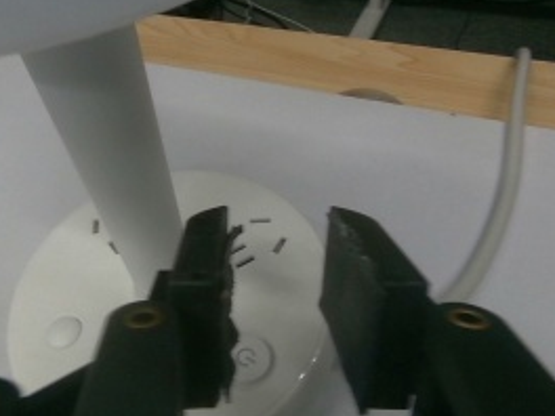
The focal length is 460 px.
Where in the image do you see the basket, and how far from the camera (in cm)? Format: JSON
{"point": null, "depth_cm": null}
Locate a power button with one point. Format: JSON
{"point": [251, 360]}
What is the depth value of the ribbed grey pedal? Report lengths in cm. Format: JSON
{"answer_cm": null}
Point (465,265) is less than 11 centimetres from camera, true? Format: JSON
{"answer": false}
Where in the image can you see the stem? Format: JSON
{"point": [104, 129]}
